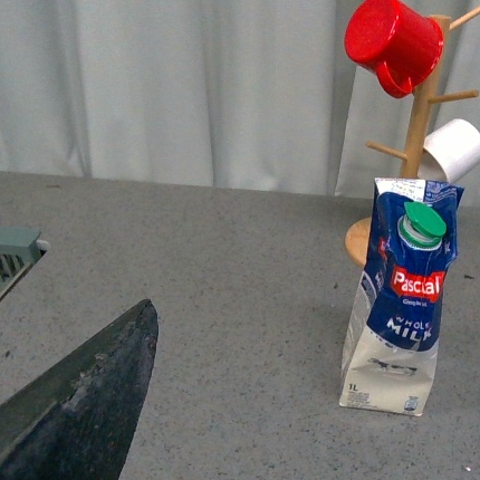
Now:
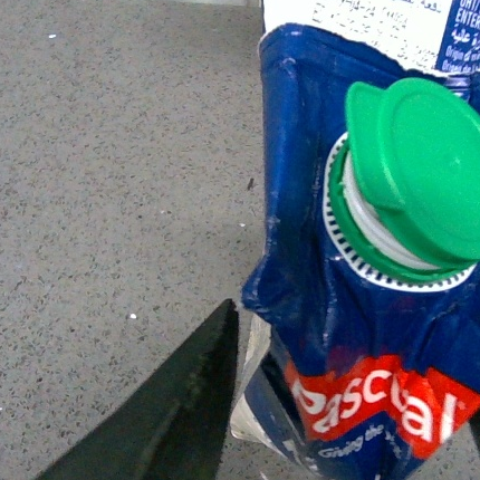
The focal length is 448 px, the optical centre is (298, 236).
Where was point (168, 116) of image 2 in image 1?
[286, 250]
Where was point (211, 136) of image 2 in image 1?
[311, 261]
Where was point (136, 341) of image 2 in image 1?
[277, 355]
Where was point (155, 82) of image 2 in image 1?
[277, 233]
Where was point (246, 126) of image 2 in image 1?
[331, 257]
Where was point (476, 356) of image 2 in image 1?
on the gripper
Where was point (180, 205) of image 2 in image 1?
[296, 294]
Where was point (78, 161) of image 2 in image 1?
[238, 270]
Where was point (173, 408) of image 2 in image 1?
on the gripper
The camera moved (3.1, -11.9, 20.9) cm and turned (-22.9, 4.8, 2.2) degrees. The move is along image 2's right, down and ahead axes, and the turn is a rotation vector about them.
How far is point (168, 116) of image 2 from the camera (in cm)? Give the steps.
Same point in image 1: (286, 250)
Lens distortion: small
Without the rotation = (286, 250) rotated by (22.9, -4.8, -2.2) degrees = (242, 64)
Disparity in x = 242 - 168 = 74 px
Pixels from centre = 242 - 298 = -56 px
Depth = (focal length × move right - pixels from centre × move ahead) / disparity = (448 × 3.1 - (-56) × 20.9) / 74 = (1388.8 - (-1170.4)) / 74 = 2559.2 / 74 = 34.6 cm
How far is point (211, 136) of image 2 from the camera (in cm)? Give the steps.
Same point in image 1: (311, 261)
Lens distortion: small
Without the rotation = (311, 261) rotated by (22.9, -4.8, -2.2) degrees = (270, 76)
Disparity in y = 76 - 136 = -60 px
Pixels from centre = 76 - 236 = -160 px
Depth = (focal length × move down - pixels from centre × move ahead) / disparity = (448 × (-11.9) - (-160) × 20.9) / (-60) = (-5331.2 - (-3344)) / (-60) = -1987.2 / (-60) = 33.1 cm
